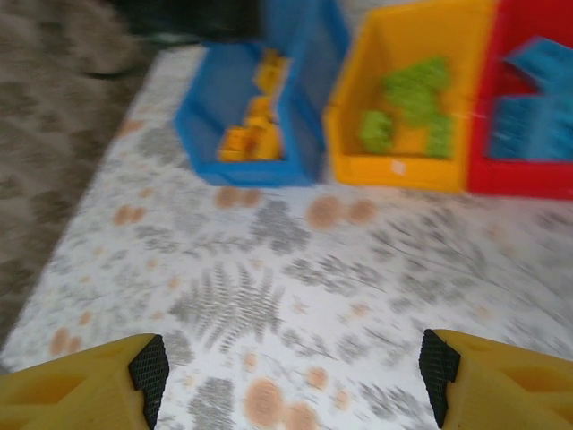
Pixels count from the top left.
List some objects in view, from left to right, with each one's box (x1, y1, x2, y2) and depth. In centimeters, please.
1. blue plastic bin: [175, 0, 350, 187]; 34.6 cm
2. yellow toy block: [219, 127, 255, 162]; 43.0 cm
3. yellow toy block: [245, 96, 274, 127]; 46.5 cm
4. yellow toy block: [246, 116, 273, 135]; 44.2 cm
5. yellow toy block: [253, 124, 281, 160]; 41.3 cm
6. yellow toy block: [255, 49, 286, 96]; 48.4 cm
7. yellow plastic bin: [324, 0, 496, 193]; 37.2 cm
8. green toy block: [359, 110, 393, 154]; 34.8 cm
9. green toy block: [384, 71, 413, 108]; 37.7 cm
10. green toy block: [402, 87, 438, 127]; 34.9 cm
11. green toy block: [415, 57, 450, 91]; 35.6 cm
12. green toy block: [426, 115, 452, 159]; 33.6 cm
13. red plastic bin: [468, 0, 573, 199]; 31.0 cm
14. blue toy block: [489, 96, 543, 159]; 29.2 cm
15. blue toy block: [505, 37, 573, 91]; 29.3 cm
16. blue toy block: [522, 95, 565, 162]; 26.2 cm

